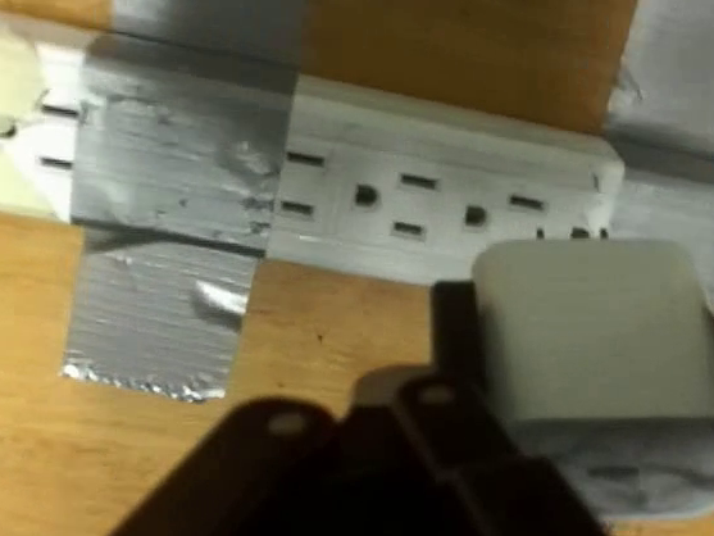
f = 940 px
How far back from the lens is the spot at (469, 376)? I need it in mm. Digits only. 139
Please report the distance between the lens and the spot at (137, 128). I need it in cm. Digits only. 23.0
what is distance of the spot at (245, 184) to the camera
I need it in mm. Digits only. 236
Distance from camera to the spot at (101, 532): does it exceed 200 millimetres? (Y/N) Y
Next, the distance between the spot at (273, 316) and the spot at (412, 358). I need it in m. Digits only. 0.044
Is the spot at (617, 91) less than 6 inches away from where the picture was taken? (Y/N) N
